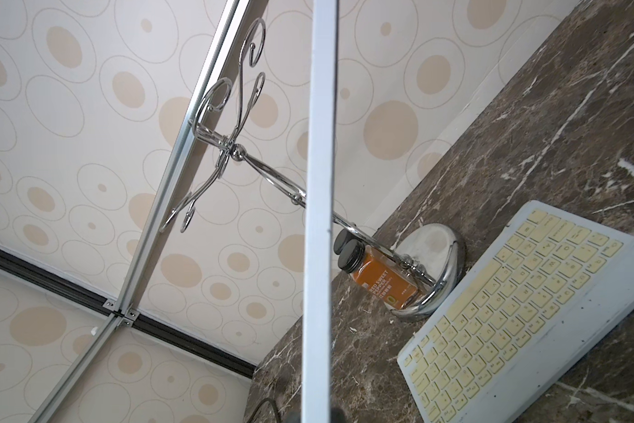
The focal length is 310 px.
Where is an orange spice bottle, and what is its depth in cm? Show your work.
Location: (372, 269)
Edges: (342, 248), (412, 300)
Span in pixels = √((412 − 342)² + (300 − 248)²) = 87 px
True span ≈ 11.7 cm
Distance from the camera = focal length × true span ÷ span in pixels = 310 × 11.7 ÷ 87 = 41.7 cm
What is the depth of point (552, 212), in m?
0.323
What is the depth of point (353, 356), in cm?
51.9
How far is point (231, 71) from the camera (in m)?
0.546
